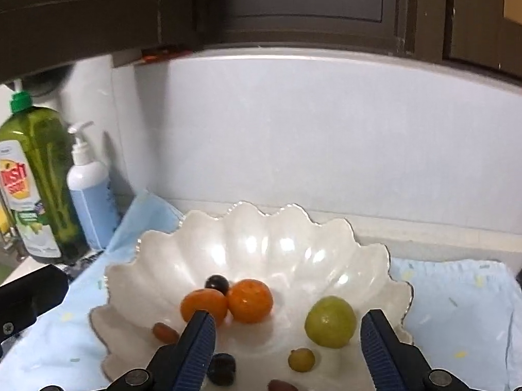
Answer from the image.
For the green fruit located at (330, 322) and the tap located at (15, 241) to be equally far from the camera by moving only the green fruit located at (330, 322), should the green fruit located at (330, 322) go away from the camera or toward the camera? -> Away from the camera
A helper must lay a rope straight from the camera to one object. Which requires the longest rope, the tap or the green fruit located at (330, 322)? -> The tap
Scanning the image column by column from left to right, which do you reach first, the tap or the green fruit located at (330, 322)? -> The tap
Which vertical line of a 3x3 composition grid lies closer to the tap: right or left? -> Left
